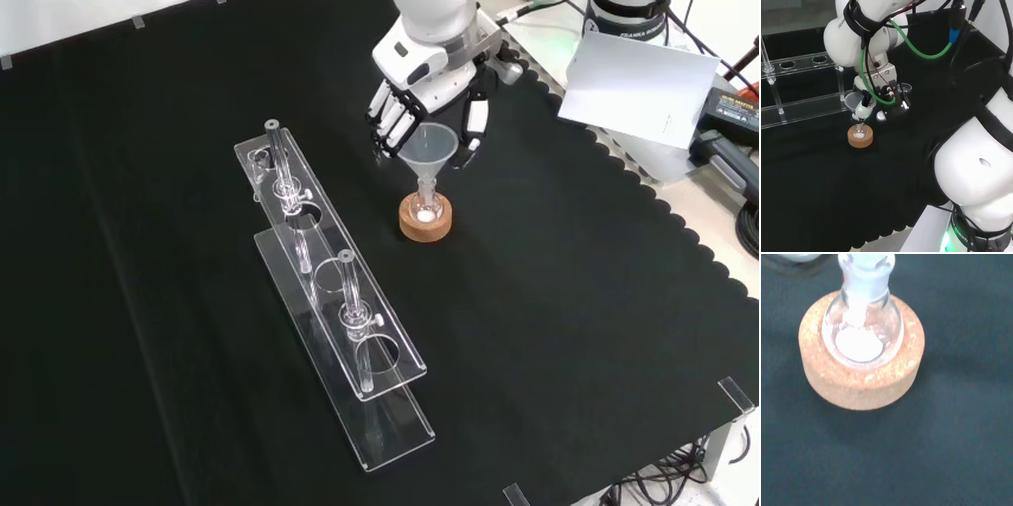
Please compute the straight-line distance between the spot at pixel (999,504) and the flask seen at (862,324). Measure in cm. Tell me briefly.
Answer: 13.2 cm
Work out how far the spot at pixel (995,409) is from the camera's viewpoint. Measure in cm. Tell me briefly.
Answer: Roughly 23.5 cm.
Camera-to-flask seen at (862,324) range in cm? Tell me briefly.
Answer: Roughly 19.9 cm.
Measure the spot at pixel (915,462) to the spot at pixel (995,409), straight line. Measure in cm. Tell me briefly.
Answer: Straight line: 6.8 cm.
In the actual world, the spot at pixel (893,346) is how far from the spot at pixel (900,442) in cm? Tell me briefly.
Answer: roughly 6.0 cm
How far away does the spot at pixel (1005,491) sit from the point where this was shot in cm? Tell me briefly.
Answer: Looks like 20.8 cm.
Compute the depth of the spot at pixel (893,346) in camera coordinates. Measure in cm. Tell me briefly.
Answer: Around 21.4 cm.
